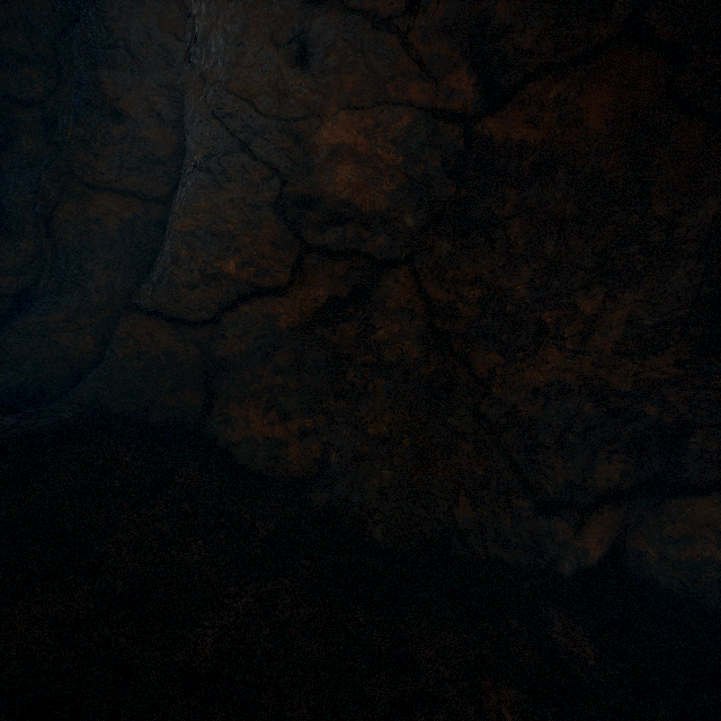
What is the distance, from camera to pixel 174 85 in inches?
157

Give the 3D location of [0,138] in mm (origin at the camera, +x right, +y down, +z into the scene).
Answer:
(-4520, -2794, 4527)

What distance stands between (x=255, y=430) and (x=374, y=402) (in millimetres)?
1292

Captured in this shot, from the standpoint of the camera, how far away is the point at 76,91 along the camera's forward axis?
432 cm

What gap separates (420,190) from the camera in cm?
383

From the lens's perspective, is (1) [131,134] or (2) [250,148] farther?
(1) [131,134]

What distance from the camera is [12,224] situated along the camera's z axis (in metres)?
4.54

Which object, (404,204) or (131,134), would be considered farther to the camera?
(131,134)

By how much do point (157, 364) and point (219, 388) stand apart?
0.66 m

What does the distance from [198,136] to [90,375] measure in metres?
2.86

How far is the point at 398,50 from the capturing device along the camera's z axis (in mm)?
3320

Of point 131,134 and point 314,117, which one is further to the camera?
point 131,134

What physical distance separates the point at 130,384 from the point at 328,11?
4011 millimetres

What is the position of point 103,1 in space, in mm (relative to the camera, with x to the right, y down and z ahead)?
(-2665, -3715, 3732)

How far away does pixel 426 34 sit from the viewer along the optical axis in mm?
3203

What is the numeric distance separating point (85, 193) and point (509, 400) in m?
5.43

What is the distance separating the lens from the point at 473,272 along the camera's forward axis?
3.79 metres

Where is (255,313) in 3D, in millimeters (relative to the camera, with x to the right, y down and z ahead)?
(-1166, -517, 3990)

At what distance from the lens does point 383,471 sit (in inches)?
127

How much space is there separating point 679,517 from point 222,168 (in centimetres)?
620

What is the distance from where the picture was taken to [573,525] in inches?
144
